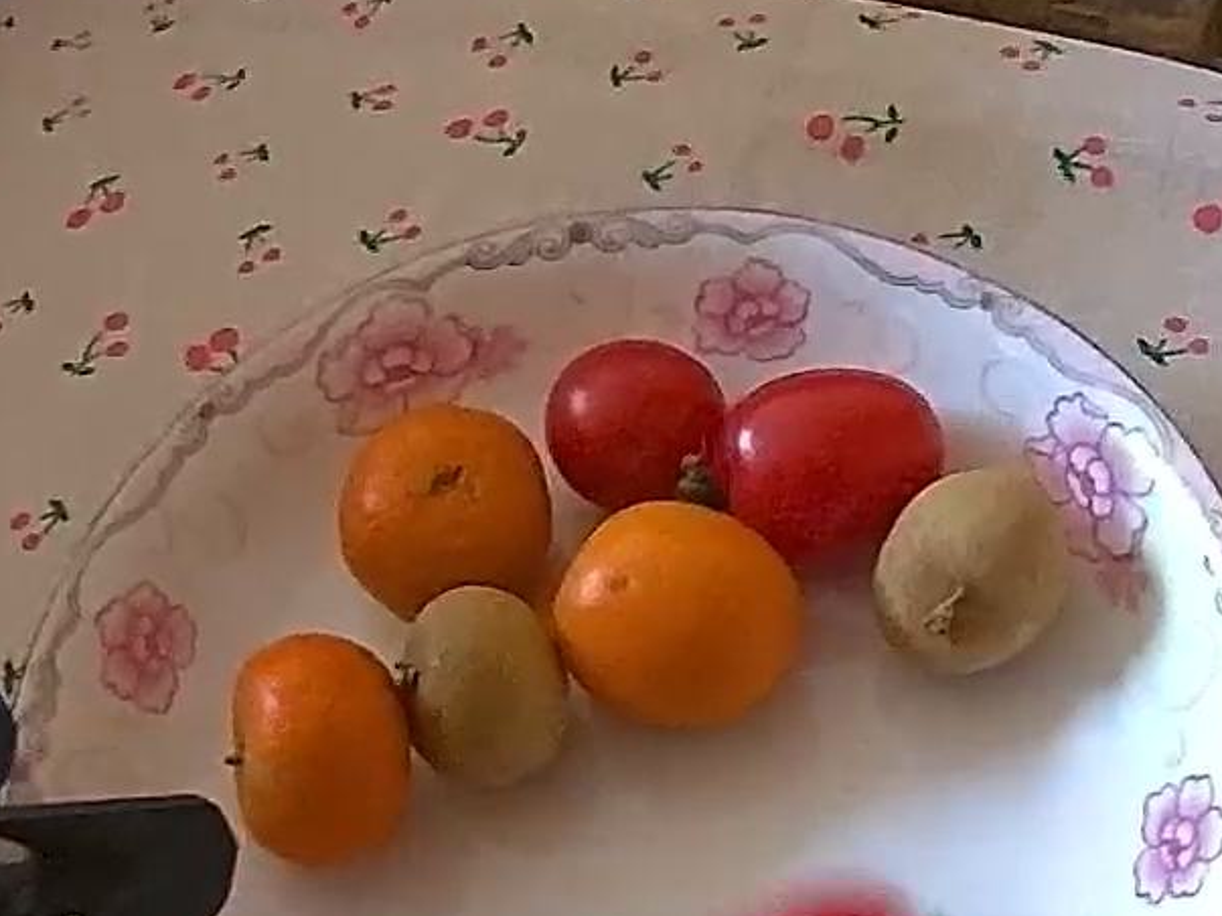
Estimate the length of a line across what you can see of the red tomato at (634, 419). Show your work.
Real size ≈ 2.9 cm
Endpoints: (546, 440), (722, 400)
Size in the image = √((722 - 546)² + (440 - 400)²) = 180 px
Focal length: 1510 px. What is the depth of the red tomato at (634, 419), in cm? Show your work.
Distance = focal length · real size / size in the image = 1510 · 2.9 / 180 = 24.3 cm
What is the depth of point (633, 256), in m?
0.25
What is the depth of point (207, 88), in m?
0.33
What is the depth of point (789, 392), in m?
0.23
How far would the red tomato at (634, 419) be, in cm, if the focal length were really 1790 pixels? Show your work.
Distance = focal length · real size / size in the image = 1790 · 2.9 / 180 = 28.8 cm
